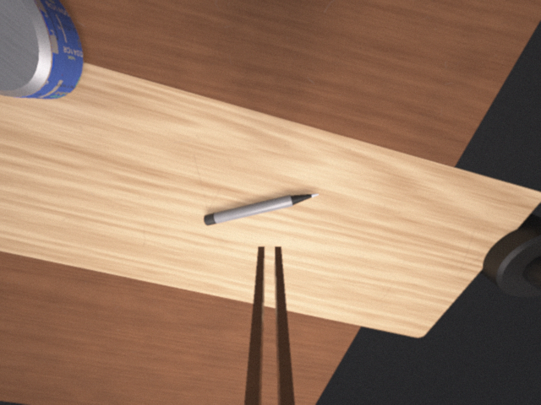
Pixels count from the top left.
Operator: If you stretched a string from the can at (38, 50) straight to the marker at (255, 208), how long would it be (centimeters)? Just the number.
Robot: 19.3
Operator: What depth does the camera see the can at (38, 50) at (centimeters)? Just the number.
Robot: 14.1
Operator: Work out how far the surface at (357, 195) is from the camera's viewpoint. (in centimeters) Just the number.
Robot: 21.5
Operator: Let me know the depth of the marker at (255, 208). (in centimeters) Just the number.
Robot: 21.1
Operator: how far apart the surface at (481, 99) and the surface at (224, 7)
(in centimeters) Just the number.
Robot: 22.4
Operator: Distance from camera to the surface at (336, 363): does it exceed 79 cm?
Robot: no
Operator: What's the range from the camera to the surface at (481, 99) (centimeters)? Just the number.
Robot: 17.7
